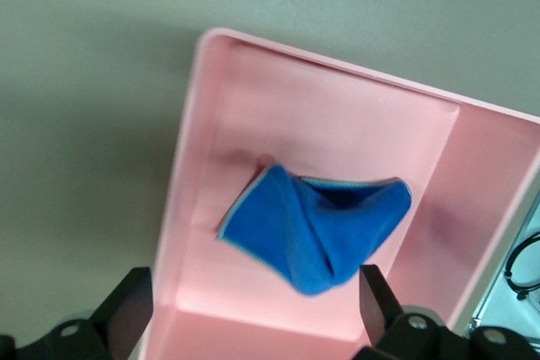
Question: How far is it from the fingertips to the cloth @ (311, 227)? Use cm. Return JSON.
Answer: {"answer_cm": 12.4}

